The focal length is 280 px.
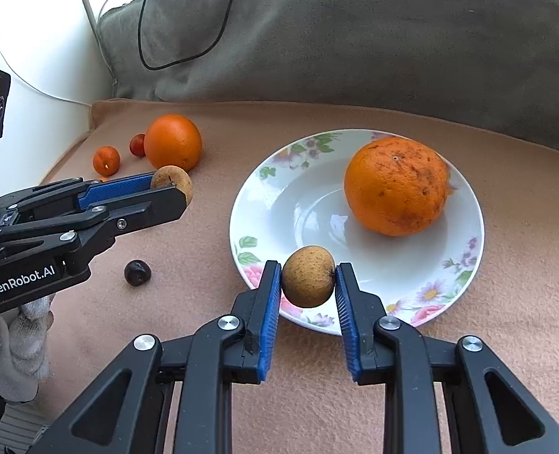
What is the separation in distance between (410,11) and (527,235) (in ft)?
0.71

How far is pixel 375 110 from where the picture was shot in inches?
10.51

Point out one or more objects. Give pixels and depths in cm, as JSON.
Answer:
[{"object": "spotty orange", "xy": [396, 185], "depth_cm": 15.4}, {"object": "smaller brown fruit", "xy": [308, 283], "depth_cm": 11.0}, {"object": "dark cherry", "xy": [137, 271], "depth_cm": 20.6}]

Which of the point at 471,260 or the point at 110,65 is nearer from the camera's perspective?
the point at 471,260

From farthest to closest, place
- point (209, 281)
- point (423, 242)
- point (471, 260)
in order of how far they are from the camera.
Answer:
1. point (209, 281)
2. point (423, 242)
3. point (471, 260)

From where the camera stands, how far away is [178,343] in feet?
0.25

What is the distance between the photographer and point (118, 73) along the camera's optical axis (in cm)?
39.8

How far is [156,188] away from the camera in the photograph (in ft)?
0.45

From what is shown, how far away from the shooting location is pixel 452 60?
0.18m

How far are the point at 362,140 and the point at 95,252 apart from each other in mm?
218

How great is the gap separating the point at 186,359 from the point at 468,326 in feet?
0.54

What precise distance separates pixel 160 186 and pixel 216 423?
0.435 ft

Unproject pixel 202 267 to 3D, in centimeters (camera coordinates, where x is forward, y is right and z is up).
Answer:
(21.3, -6.1, -3.3)

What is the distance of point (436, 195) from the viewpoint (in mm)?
154

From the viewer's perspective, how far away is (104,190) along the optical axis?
0.470 feet

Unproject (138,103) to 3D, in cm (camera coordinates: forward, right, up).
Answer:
(40.5, -25.1, 20.6)

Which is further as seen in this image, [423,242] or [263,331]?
[423,242]

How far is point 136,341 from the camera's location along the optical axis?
71 millimetres
